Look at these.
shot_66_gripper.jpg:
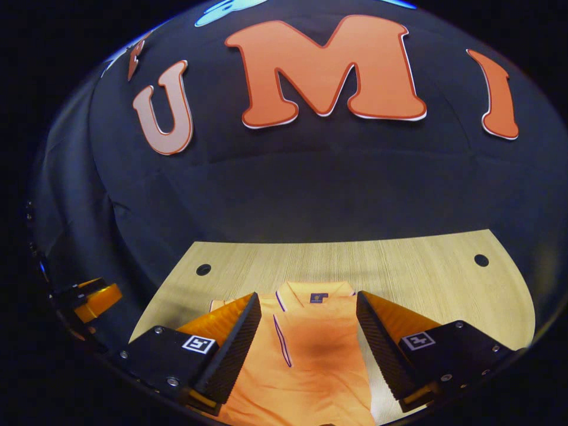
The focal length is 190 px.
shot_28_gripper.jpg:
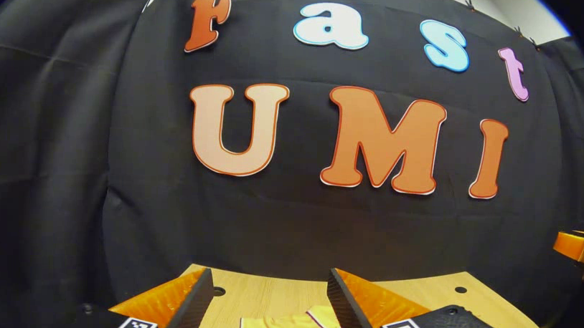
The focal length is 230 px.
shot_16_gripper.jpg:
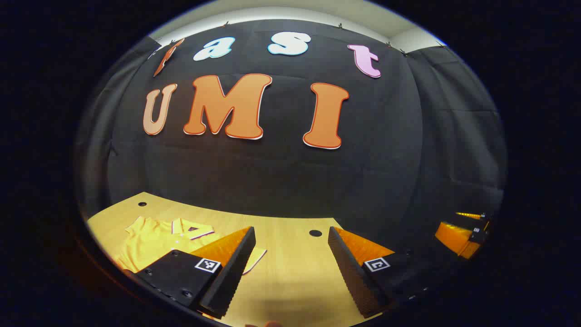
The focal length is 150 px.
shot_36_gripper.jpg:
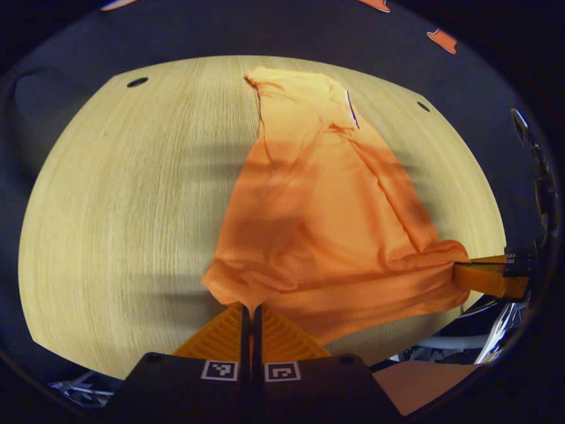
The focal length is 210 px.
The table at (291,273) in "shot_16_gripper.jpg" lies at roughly 0.341 meters from the camera.
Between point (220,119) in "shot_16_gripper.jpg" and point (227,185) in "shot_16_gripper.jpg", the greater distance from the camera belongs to point (227,185) in "shot_16_gripper.jpg".
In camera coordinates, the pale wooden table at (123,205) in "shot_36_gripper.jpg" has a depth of 0.194 meters.
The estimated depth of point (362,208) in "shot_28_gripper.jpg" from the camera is 0.679 meters.
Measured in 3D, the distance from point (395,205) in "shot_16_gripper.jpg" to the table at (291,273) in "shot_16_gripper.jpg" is 0.569 meters.
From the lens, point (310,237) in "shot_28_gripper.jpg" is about 0.704 meters away.
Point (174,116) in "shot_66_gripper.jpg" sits 0.364 meters from the camera.
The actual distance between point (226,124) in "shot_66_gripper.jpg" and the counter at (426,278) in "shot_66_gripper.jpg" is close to 0.614 meters.
